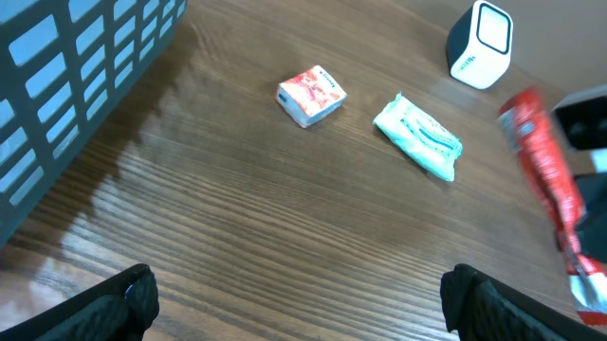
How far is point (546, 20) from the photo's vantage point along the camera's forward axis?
0.586m

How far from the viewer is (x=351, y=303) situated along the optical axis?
0.926ft

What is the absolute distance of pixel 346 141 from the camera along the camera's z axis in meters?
0.375

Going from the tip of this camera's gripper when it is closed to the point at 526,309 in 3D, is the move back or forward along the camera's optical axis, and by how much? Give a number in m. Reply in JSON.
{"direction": "back", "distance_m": 0.030}

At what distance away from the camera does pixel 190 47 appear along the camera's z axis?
0.355 metres

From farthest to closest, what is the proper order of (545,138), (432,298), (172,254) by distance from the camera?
(432,298) → (172,254) → (545,138)

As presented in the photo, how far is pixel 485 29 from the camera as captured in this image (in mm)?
514

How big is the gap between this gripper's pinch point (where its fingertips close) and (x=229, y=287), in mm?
178

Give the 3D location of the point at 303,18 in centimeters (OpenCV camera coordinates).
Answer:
(-0.1, -23.1, 46.3)

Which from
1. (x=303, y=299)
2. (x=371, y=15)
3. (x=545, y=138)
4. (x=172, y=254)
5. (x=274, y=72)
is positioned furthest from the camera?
(x=371, y=15)

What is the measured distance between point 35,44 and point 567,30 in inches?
31.99

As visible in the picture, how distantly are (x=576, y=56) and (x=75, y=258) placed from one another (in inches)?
35.14

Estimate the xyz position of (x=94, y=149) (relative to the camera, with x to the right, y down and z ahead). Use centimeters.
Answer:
(-18.0, -1.9, 26.2)

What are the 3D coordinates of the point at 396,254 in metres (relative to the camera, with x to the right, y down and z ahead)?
(0.098, 0.088, 0.327)

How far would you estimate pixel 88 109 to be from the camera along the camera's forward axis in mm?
222

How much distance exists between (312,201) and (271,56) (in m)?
0.203

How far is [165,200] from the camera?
265 mm

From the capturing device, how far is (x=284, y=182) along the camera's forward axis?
1.038 ft

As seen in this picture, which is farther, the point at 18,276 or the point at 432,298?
the point at 432,298

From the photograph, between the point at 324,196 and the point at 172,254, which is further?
the point at 324,196

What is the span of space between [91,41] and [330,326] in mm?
272

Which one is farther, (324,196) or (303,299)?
(324,196)

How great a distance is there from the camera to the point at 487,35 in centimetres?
51.2

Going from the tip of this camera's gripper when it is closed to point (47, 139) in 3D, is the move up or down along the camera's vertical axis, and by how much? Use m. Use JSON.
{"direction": "up", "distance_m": 0.053}

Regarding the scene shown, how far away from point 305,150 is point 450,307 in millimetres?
263

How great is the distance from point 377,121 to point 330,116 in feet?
0.196

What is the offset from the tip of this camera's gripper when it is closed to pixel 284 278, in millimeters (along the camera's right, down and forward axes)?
(-17, 60, 176)
